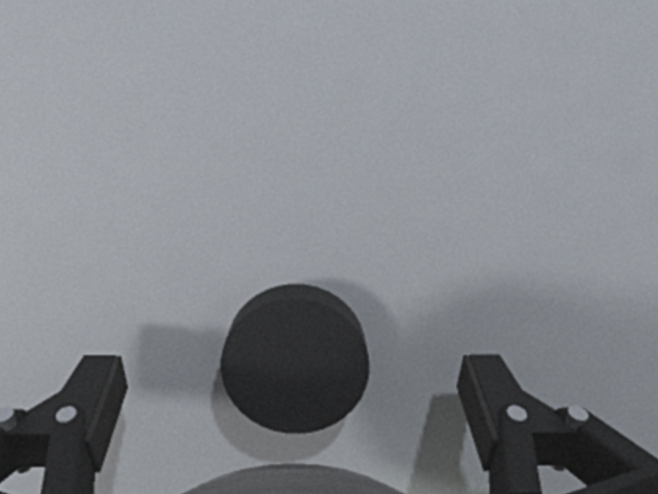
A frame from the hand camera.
Q1. Looking at this photo, what's the depth of point (372, 319)? Use a full sentence.
A1. As far as I can tell, point (372, 319) is 17.3cm from the camera.

Q2. Along the viewing direction, how far away is the cap at (296, 360)? Tell me briefly.
A2. The depth of the cap at (296, 360) is 16.2cm.

Q3. Next, the distance between the cap at (296, 360) and point (149, 196). Use a full sentence.
A3. The distance separating the cap at (296, 360) and point (149, 196) is roughly 6.3cm.

Q4. Measure point (313, 149) to point (496, 272), straight line. Tell me briefly.
A4. Straight-line distance, point (313, 149) to point (496, 272): 6.5cm.

Q5. Can you tell how far point (565, 283) is from the camera? Tell me briefly.
A5. Point (565, 283) is at a depth of 17.2cm.

Q6. Tell me the distance from the viewpoint to point (338, 271). Tell me briefly.
A6. Point (338, 271) appears at a camera distance of 16.9cm.

